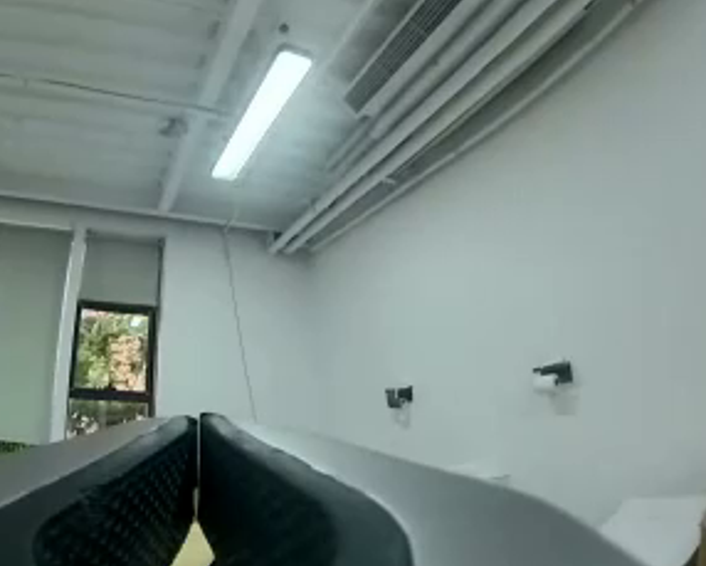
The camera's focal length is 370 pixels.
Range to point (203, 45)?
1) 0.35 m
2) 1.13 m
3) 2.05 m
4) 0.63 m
3
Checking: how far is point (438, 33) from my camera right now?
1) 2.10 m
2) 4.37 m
1
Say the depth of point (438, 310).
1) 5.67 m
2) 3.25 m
2
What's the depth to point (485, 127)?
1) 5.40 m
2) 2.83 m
2
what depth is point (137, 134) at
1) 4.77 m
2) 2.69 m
2
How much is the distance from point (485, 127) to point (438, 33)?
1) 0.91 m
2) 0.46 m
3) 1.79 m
1
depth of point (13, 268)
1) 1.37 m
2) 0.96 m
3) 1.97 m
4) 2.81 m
4
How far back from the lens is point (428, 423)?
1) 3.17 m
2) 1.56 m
1
